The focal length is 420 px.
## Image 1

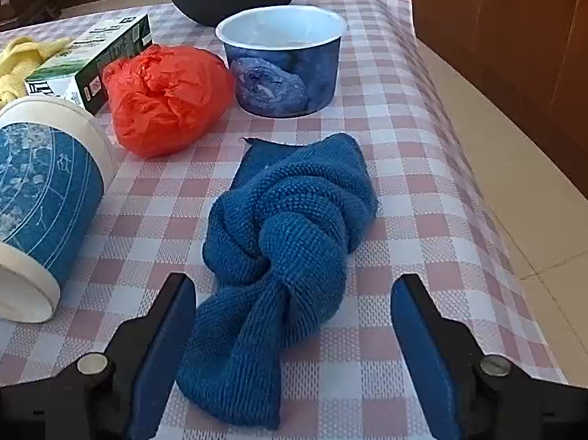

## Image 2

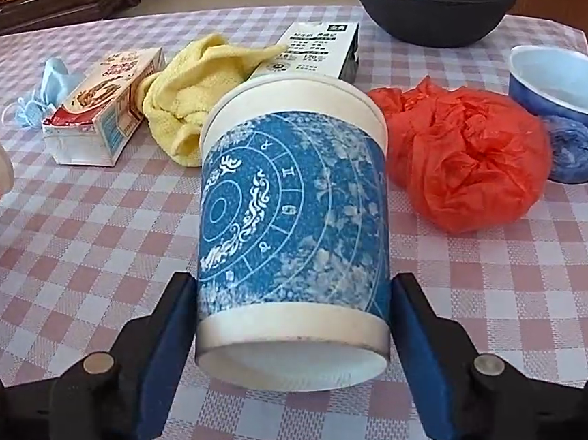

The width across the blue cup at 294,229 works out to 5.2 cm.
